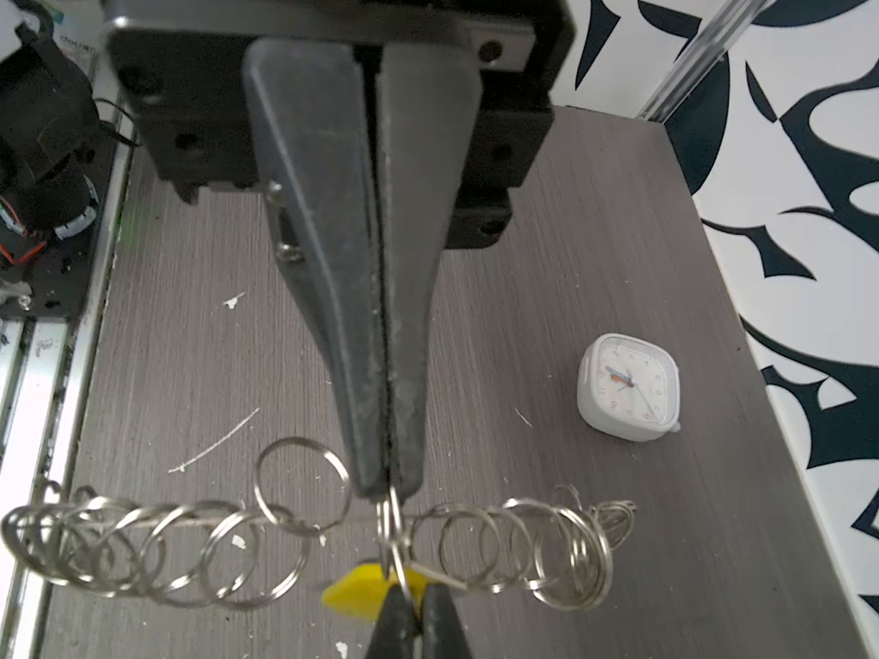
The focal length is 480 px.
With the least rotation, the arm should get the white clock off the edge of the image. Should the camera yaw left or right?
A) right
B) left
B)

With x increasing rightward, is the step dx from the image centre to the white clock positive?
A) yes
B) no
A)

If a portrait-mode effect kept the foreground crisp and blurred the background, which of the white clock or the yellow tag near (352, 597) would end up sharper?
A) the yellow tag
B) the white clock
A)

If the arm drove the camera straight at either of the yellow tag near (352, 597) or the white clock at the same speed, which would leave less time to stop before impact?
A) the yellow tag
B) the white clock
A)

